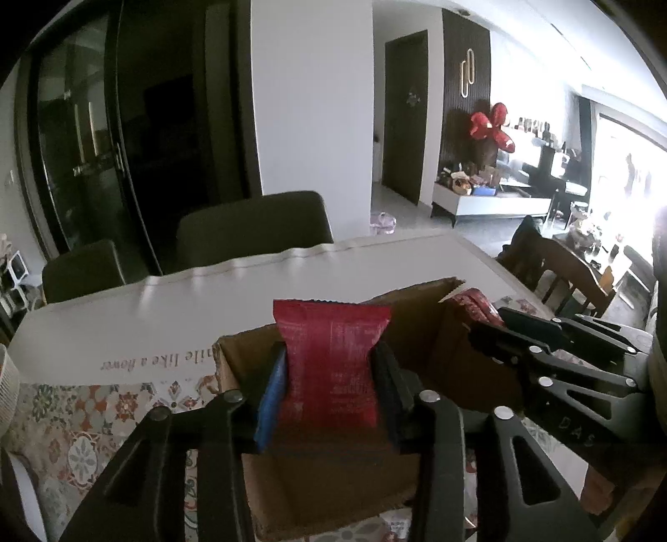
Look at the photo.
Operator: The open brown cardboard box at column 454, row 358 — depth? Measure in cm. Roughly is fine.
Robot: Roughly 25 cm.
Operator: The wide red snack packet at column 331, row 358 — depth? Measure in cm. Roughly is fine.
Robot: Roughly 11 cm.
Operator: The spot at column 190, row 430 — depth? Measure in cm. Roughly is fine.
Robot: Roughly 6 cm.
Operator: The white runner at column 166, row 316 — depth? Measure in cm. Roughly is fine.
Robot: Roughly 40 cm.
Operator: The spot at column 542, row 240 — depth? Measure in cm. Roughly is fine.
Robot: Roughly 52 cm.
Operator: The spot at column 481, row 140 — depth? Measure in cm. Roughly is fine.
Robot: Roughly 197 cm.
Operator: At what distance from the camera does the spot at column 144, row 284 appear? Measure in cm. Roughly is fine.
Robot: It's about 48 cm away.
Operator: When you look at this picture and think about how far things are from the camera, which would you say is nearer, the spot at column 357, row 389 or the spot at column 408, row 214?
Robot: The nearer one is the spot at column 357, row 389.
